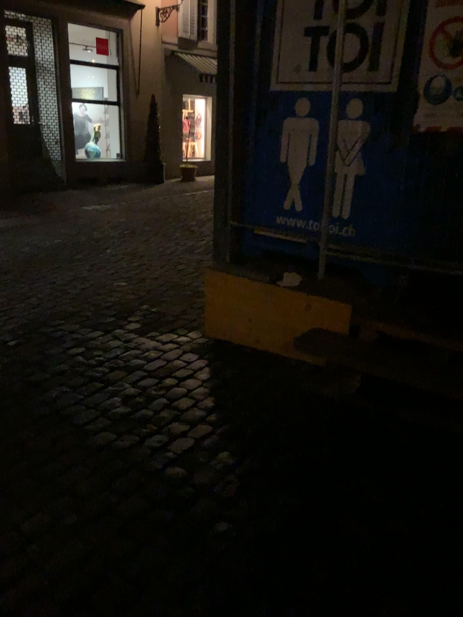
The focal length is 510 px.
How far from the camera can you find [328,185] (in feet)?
9.63

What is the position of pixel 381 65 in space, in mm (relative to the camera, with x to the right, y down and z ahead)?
(759, -1195, 2576)

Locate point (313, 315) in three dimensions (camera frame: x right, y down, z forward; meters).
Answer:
(0.49, 0.08, 3.00)

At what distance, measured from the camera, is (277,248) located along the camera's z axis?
3443 mm

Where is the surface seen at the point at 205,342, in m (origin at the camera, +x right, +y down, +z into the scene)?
(-0.18, 0.28, 3.51)

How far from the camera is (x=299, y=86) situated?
9.44 feet

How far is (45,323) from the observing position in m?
4.00

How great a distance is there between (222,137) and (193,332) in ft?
4.49

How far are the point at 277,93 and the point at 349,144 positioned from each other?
55cm

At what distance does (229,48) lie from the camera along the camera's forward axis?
3.13 meters

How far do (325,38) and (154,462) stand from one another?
2329 millimetres

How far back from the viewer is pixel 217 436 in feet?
7.99

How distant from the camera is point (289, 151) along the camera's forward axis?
3012 mm

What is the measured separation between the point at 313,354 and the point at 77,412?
1304mm

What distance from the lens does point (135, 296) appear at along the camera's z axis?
4.50 m

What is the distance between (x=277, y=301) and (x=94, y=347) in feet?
4.34

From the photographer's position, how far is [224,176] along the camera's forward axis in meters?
3.53
